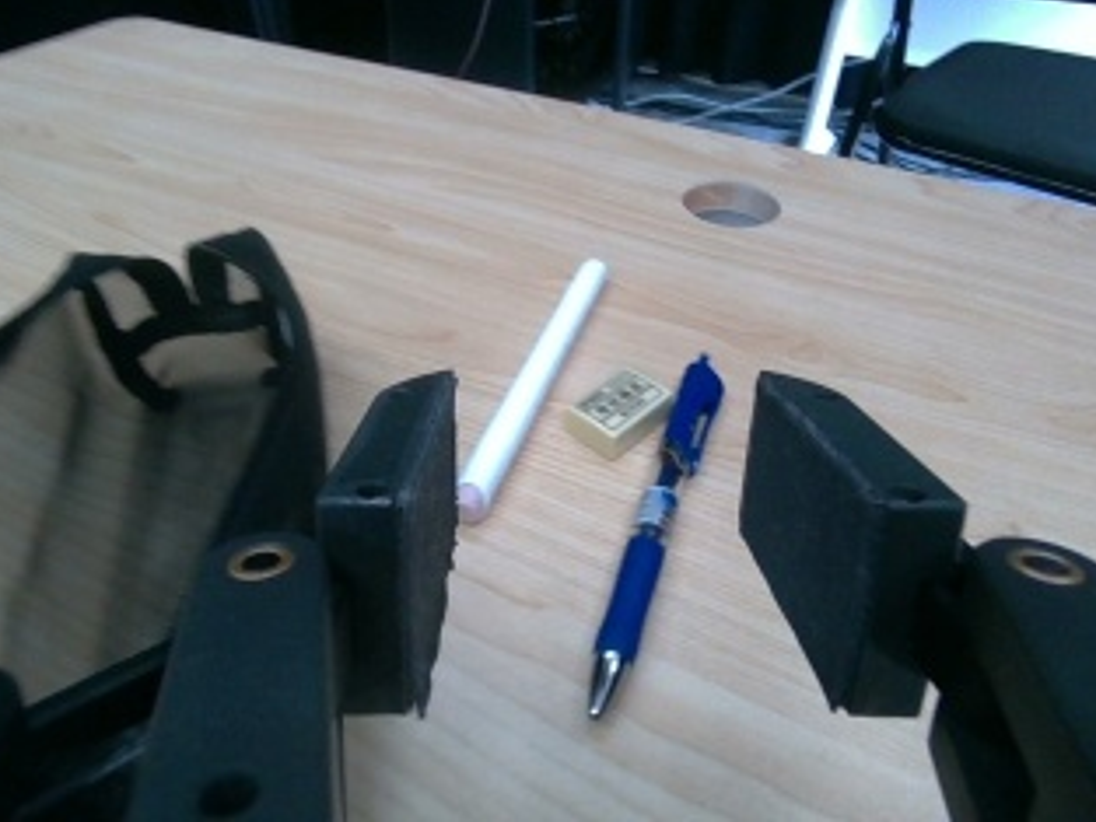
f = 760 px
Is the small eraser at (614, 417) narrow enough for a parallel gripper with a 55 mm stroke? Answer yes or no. yes
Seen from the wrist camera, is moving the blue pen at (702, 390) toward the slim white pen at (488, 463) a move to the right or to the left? left
